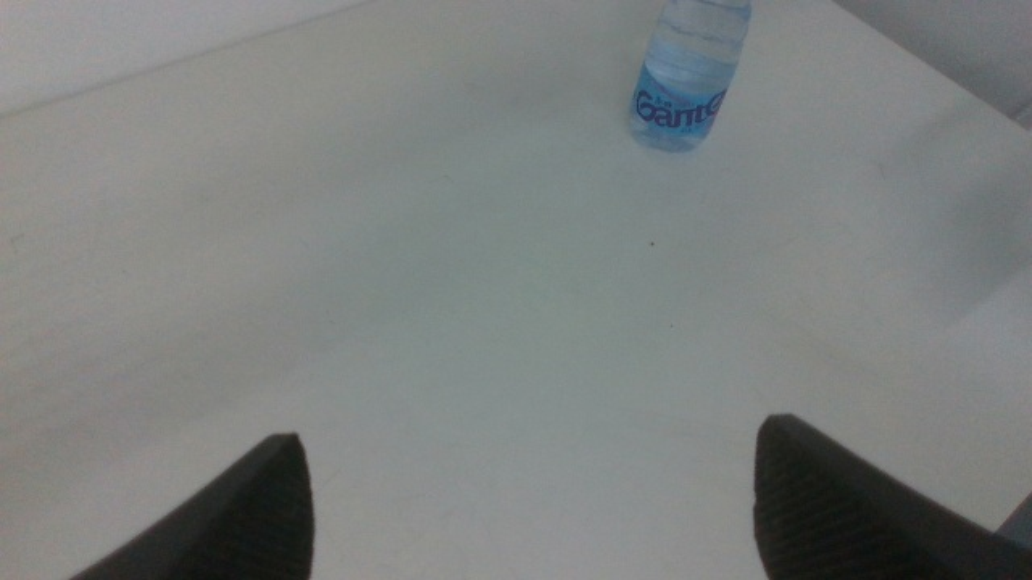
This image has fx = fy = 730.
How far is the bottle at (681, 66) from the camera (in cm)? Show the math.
Actual size: about 6.2 cm
Endpoints: (646, 55), (730, 83)
Size in the image = sqrt((730 - 646)^2 + (83 - 55)^2) = 89 px
Distance from the camera = focal length * actual size / size in the image = 730 * 6.2 / 89 = 50.9 cm
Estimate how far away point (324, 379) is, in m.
0.425
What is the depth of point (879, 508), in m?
0.086
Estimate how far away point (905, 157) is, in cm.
58.7
